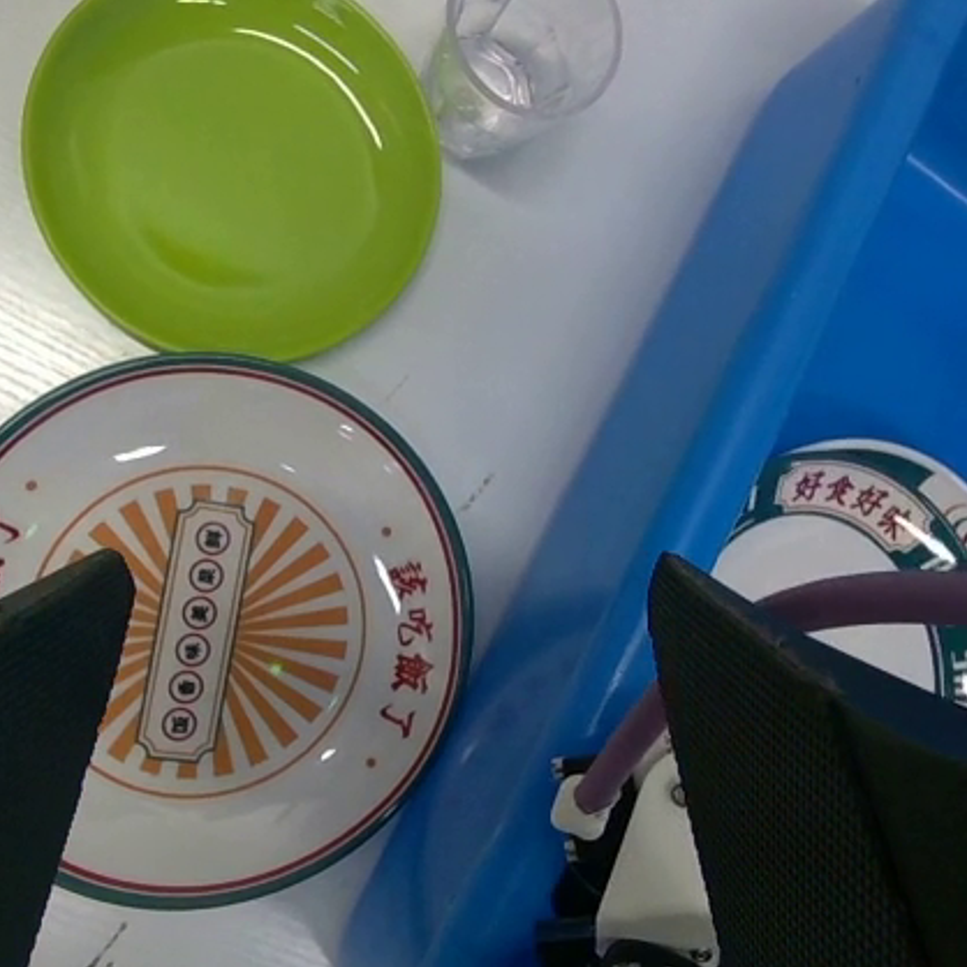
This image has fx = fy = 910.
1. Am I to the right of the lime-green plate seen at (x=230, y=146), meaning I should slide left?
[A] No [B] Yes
[B] Yes
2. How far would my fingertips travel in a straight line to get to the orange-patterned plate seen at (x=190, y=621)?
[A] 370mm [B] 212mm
[B] 212mm
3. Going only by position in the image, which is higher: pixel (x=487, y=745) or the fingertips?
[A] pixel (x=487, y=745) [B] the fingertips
[B] the fingertips
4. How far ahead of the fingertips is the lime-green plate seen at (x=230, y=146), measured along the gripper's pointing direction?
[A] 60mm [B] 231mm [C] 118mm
[B] 231mm
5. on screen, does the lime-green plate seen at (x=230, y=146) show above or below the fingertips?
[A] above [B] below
[A] above
